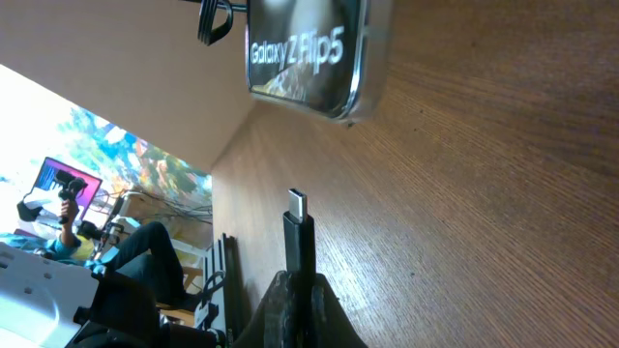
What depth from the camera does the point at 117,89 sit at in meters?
0.668

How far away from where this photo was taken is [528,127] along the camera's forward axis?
0.214 meters

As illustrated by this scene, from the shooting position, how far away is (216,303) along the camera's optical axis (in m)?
0.384

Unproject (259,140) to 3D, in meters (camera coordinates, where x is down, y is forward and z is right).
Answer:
(-0.063, 0.612, -0.091)

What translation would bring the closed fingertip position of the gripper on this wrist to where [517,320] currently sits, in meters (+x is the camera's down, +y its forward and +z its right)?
(0.045, 0.074, 0.115)

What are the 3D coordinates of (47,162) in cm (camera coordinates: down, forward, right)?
(-6.1, 182.7, -152.2)

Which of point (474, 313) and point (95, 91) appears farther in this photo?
point (95, 91)

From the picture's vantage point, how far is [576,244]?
164mm

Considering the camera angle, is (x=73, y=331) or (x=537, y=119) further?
(x=73, y=331)

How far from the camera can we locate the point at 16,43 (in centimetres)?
59.4

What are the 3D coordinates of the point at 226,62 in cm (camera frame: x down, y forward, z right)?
(-24.5, 69.1, -17.6)

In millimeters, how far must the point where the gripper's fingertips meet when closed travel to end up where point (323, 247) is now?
230

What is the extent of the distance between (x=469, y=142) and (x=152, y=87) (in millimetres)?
659

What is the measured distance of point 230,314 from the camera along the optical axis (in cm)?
36.4

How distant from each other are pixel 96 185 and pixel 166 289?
946 mm

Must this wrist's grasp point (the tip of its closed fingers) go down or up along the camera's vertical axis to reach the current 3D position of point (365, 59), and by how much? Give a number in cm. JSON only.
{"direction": "up", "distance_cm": 5.6}

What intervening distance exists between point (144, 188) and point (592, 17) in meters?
2.241

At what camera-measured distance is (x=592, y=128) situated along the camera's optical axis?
0.184 m

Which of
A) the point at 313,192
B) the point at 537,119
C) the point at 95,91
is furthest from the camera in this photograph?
the point at 95,91

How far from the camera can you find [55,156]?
1.829 m

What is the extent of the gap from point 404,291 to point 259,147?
0.422 metres

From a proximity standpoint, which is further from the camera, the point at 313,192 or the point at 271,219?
the point at 271,219

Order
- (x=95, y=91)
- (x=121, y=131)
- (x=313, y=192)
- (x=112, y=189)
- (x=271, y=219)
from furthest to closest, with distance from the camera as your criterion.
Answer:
(x=112, y=189)
(x=121, y=131)
(x=95, y=91)
(x=271, y=219)
(x=313, y=192)

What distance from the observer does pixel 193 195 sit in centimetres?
214.8

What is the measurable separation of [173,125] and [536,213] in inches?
28.36

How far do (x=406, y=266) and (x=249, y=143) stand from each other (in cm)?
48.4

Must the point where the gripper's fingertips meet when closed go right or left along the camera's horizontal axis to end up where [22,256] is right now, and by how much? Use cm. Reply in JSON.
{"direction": "left", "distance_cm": 21.9}
